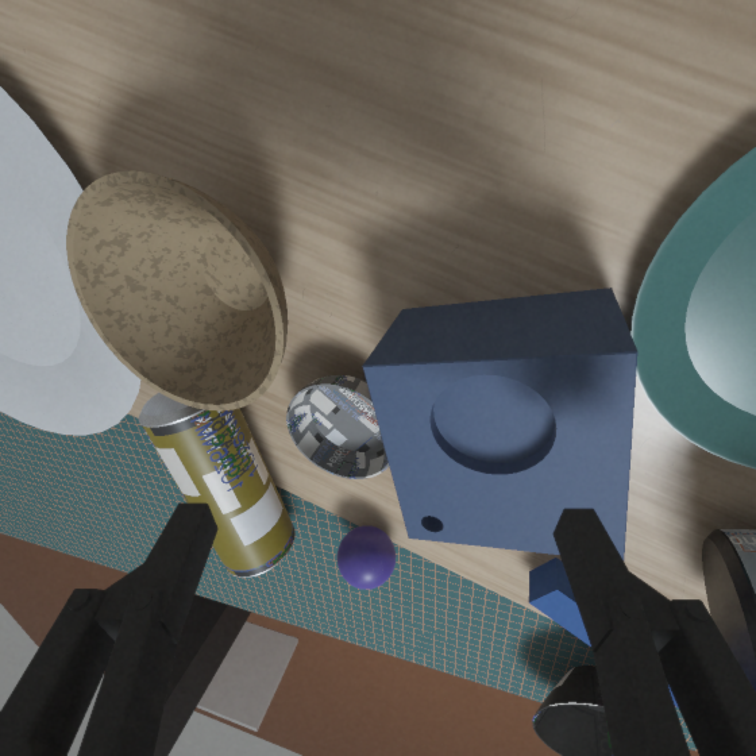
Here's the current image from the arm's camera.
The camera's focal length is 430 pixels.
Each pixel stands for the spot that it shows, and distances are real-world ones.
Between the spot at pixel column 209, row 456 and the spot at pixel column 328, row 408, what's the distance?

7.3 centimeters

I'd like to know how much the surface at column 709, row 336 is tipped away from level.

0 degrees

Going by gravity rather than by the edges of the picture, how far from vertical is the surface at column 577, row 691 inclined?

32 degrees

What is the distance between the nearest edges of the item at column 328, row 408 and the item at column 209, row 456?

3.5 centimeters

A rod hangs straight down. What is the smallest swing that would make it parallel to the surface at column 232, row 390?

22 degrees

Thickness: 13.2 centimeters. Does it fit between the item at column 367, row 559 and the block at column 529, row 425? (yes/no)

No

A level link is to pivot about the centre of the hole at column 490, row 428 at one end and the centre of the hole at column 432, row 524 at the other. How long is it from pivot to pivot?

6.3 centimeters

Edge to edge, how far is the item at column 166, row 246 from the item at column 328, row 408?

2.4 centimeters

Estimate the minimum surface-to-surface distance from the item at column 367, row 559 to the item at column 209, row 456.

3.5 centimeters

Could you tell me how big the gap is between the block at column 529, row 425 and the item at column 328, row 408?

1.0 centimeters

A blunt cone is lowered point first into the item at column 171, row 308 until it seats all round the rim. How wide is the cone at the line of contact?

10.2 centimeters

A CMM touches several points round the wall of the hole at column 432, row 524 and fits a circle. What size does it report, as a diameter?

1.0 centimeters

